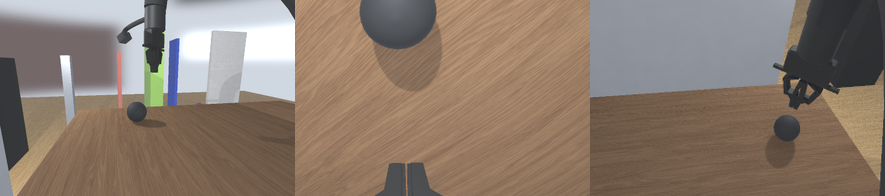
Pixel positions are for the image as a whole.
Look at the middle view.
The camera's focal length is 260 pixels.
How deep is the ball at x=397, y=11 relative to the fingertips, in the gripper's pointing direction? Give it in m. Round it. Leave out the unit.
0.10
